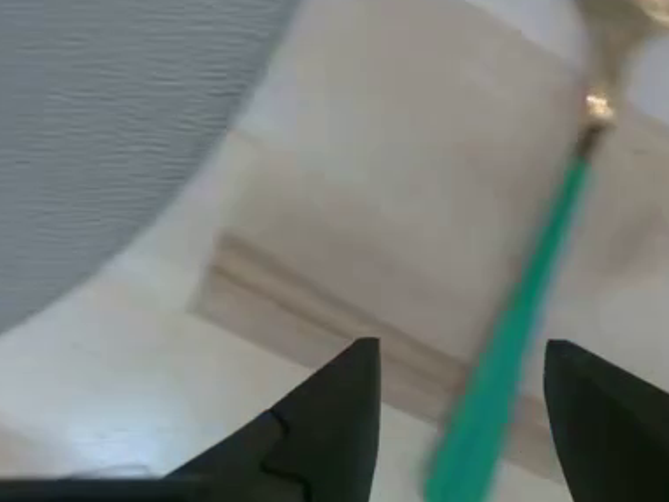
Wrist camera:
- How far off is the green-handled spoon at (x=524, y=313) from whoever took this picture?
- 12.0 cm
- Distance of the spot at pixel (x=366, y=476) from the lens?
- 8.8 cm
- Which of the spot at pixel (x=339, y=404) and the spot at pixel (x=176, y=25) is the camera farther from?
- The spot at pixel (x=176, y=25)
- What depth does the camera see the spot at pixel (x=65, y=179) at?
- 12.6 cm
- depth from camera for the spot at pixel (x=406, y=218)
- 11.8 cm
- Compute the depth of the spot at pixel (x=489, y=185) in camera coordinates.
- 11.2 cm
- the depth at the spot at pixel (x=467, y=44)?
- 10.4 cm
